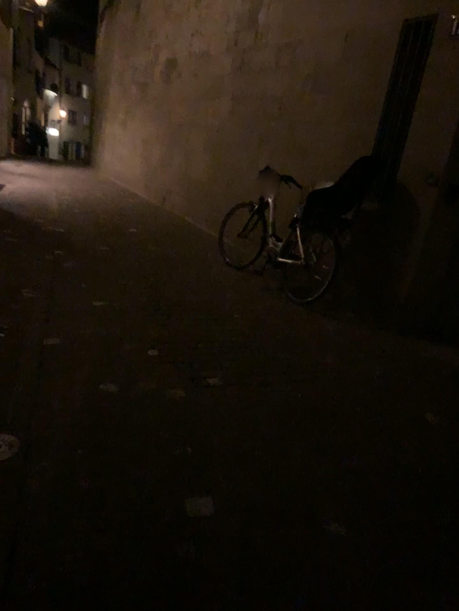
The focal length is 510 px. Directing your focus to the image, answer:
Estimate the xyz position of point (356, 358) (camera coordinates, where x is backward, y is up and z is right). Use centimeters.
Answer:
(-344, -40, 86)

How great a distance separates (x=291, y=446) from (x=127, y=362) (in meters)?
1.15

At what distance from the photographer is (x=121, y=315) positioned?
3719mm

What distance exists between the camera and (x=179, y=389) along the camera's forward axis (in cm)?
280

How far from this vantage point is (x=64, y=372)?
2.81 metres

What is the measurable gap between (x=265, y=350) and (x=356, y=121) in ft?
7.95

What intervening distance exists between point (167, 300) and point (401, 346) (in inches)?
72.5

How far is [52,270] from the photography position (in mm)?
4543

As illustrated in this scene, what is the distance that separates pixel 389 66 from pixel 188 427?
3.47 meters

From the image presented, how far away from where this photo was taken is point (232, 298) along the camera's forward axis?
4340mm

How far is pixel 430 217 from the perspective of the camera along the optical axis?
3.78 metres

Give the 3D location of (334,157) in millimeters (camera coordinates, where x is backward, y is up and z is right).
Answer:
(-4789, 1332, 998)

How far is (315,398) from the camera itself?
9.30ft

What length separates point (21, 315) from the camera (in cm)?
350

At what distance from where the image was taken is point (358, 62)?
14.5 ft

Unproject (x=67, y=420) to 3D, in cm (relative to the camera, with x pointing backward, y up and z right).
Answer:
(-238, -57, -75)
